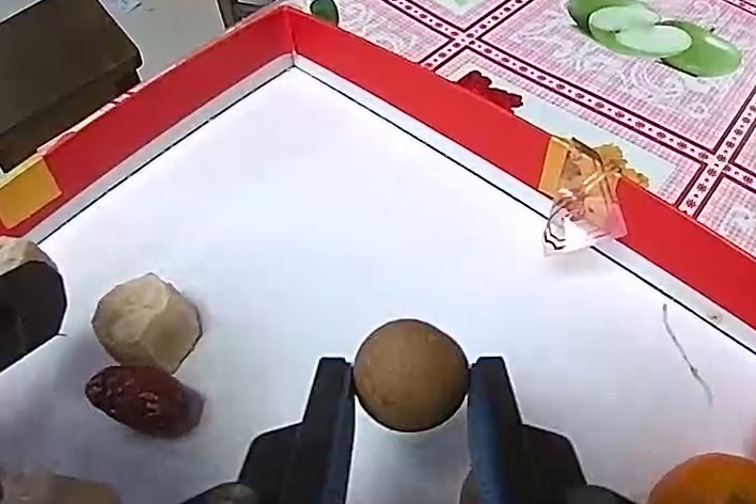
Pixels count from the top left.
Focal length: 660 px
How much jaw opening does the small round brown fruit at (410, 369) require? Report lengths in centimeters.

2.0 centimeters.

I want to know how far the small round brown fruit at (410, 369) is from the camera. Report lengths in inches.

4.2 inches.

